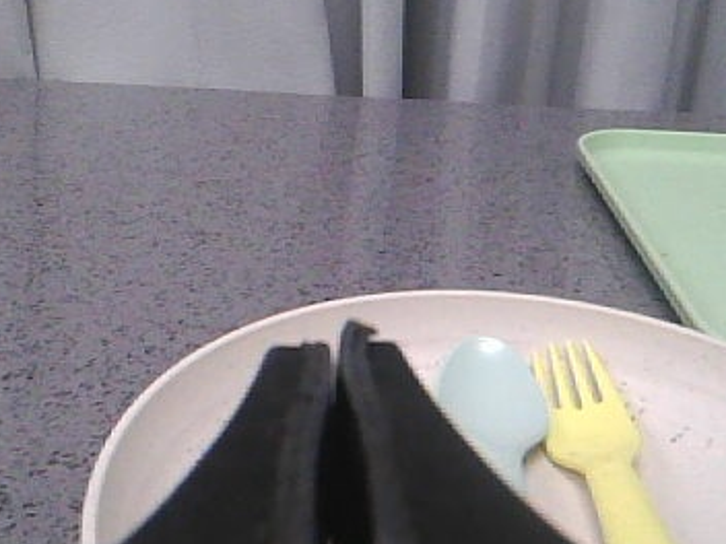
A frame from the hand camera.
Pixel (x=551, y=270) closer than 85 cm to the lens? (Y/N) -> Y
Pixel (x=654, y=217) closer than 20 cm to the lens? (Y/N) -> N
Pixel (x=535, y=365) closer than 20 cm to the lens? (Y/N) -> N
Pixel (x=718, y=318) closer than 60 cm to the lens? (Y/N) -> Y
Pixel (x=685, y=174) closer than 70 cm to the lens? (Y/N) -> Y
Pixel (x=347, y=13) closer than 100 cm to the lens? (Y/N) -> Y
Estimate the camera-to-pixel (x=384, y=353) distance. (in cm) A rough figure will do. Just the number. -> 12
